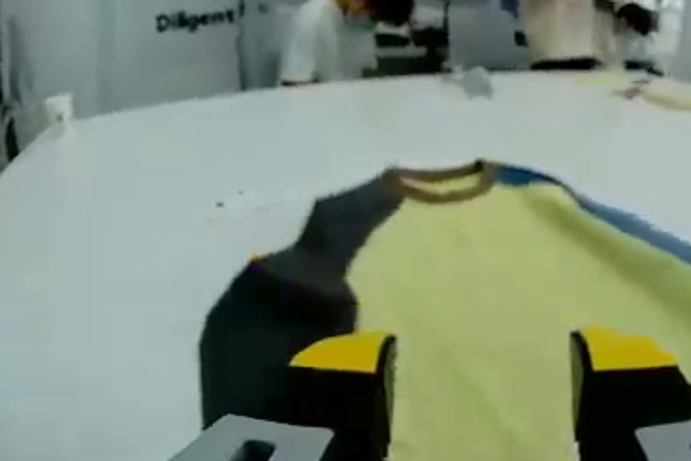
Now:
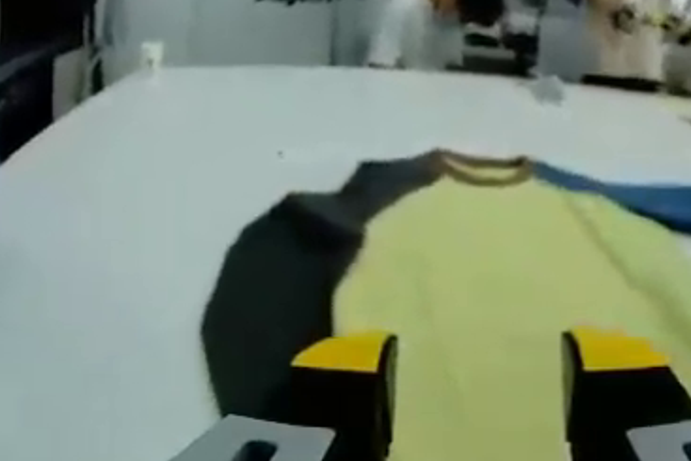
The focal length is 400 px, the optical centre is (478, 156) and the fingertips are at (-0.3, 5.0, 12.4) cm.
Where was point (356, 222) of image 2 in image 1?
[336, 278]
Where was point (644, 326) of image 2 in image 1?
[647, 324]
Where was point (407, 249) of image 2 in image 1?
[390, 288]
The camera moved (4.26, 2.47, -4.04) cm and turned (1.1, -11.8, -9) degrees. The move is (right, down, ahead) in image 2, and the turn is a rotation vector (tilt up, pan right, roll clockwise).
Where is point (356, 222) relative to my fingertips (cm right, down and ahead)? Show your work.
Match in image 1: (336, 278)
Lens distortion: too large to triangulate
Estimated depth ~ 33.6 cm
Right of the camera ~ -10.6 cm
Down from the camera ~ 5.8 cm
Offset = (right, down, depth) - fingertips = (-10.6, 5.8, 33.6) - (-0.3, 5.0, 12.4) = (-10.3, 0.8, 21.2) cm
Would closing now pinch that exact spot? no
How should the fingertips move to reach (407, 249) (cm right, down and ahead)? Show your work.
Match in image 1: (390, 288)
Lens distortion: small
Without the rotation = (390, 288) rotated by (-1.1, 11.8, 9) degrees = (454, 284)
Shift in x = 454 - 407 = 47 px
Pixels from centre = 454 - 478 = -24 px
Depth = (focal length * move right - pixels from centre * move ahead) / shift = (400 * 4.26 - (-24) * (-4.04)) / 47 = (1704 - 96.96) / 47 = 1607.04 / 47 = 34.2 cm
Right of the camera ~ -6.2 cm
Down from the camera ~ 8.1 cm
Offset = (right, down, depth) - fingertips = (-6.2, 8.1, 34.2) - (-0.3, 5.0, 12.4) = (-5.9, 3.1, 21.8) cm
Would closing now pinch that exact spot? no
